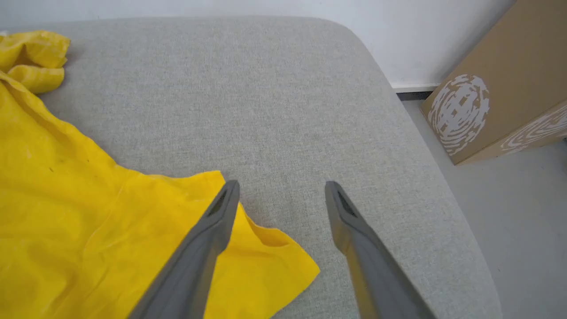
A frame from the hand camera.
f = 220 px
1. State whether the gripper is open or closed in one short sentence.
The gripper is open.
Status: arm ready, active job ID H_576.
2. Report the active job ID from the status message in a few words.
Job ID H_576
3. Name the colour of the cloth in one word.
Yellow
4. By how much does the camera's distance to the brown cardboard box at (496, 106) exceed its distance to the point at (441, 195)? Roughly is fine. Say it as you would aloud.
thirty centimetres
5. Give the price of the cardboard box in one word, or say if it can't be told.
Unknown
